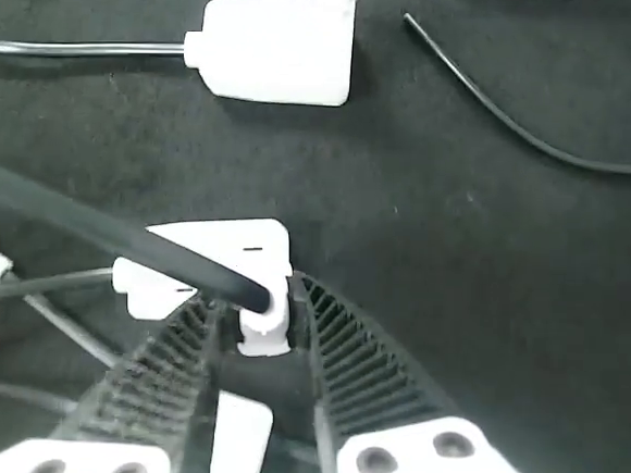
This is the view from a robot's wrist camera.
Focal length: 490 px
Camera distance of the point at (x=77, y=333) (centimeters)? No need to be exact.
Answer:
17 centimeters.
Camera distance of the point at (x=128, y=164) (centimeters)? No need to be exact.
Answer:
17 centimeters.
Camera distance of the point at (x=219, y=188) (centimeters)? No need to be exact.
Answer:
17 centimeters.
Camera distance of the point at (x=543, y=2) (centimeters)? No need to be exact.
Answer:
17 centimeters.
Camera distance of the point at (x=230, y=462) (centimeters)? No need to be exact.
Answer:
15 centimeters.
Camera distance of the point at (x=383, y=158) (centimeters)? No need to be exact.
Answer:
17 centimeters.
